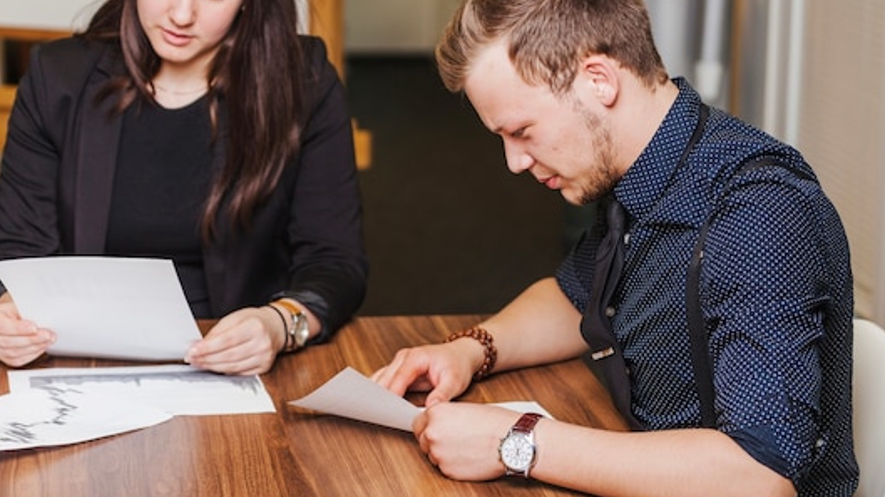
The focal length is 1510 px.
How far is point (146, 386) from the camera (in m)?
1.990
